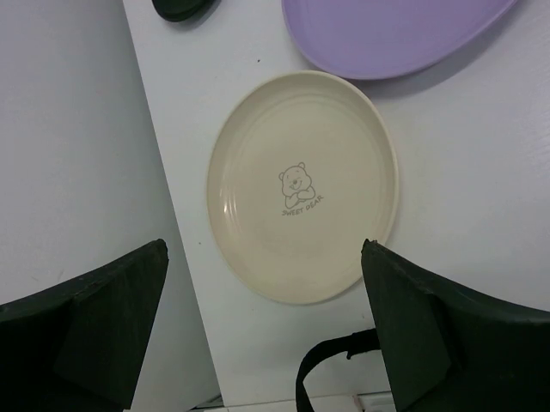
In the image, the sideways direction away from the lavender plate near (354,39) for the gripper is left.
Along the image's vertical axis, the lavender plate near (354,39) is displaced from the round cream plate near (302,173) in this direction: up.
Decreasing the gripper's distance from the round cream plate near (302,173) requires a lateral move to the right.
